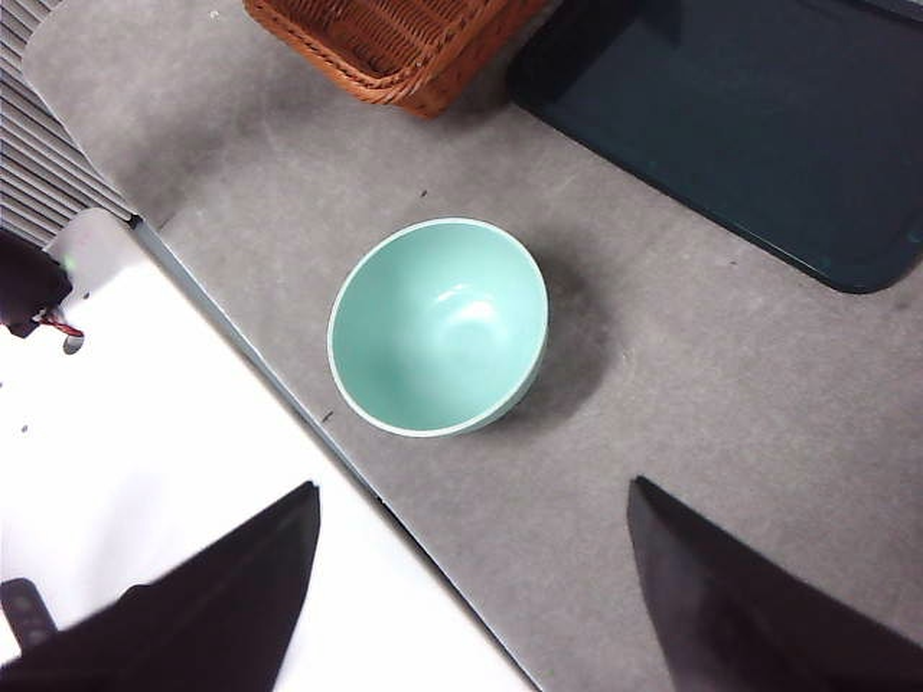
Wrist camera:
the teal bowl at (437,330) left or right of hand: left
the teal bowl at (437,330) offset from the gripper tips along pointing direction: 0.257 meters
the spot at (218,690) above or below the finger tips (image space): below
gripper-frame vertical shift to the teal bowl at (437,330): 0.060 meters down
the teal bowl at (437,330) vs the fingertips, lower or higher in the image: higher
